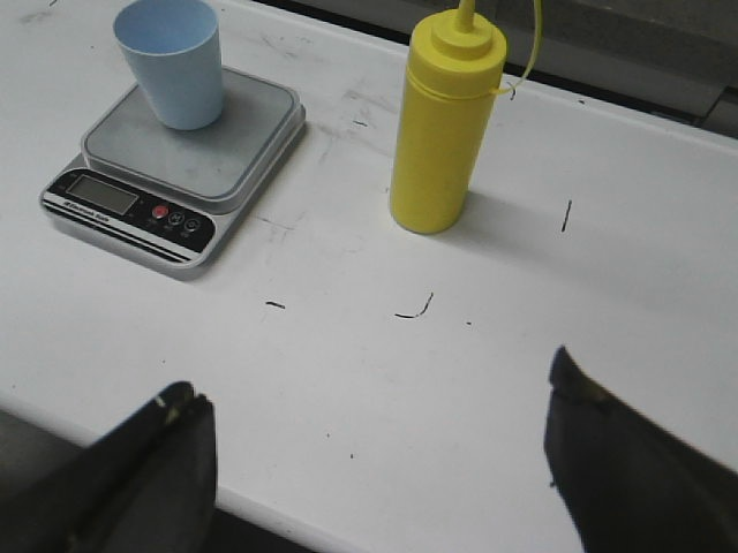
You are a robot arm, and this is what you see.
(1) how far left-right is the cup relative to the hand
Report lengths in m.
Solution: 0.162 metres to the left.
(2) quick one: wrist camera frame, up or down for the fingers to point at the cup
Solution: Up.
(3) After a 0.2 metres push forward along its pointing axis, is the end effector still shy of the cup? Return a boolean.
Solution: True
